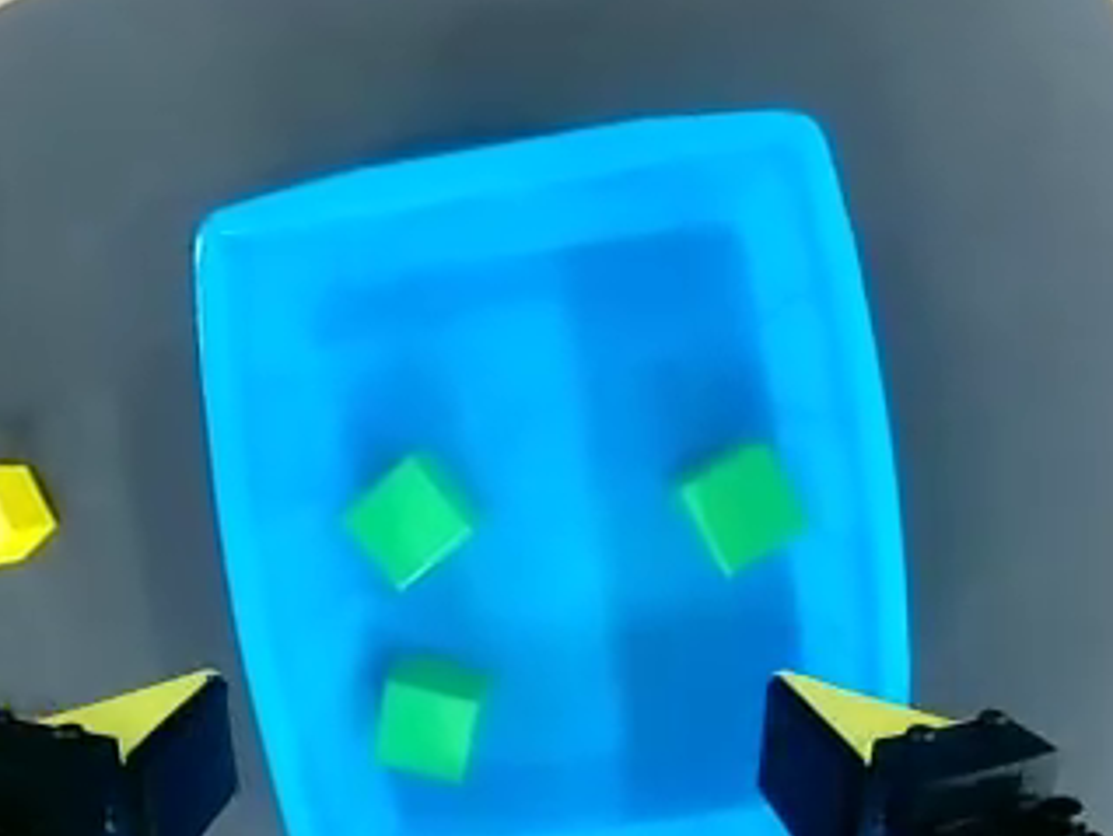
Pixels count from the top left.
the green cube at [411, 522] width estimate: 33 mm
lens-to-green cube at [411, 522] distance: 213 mm
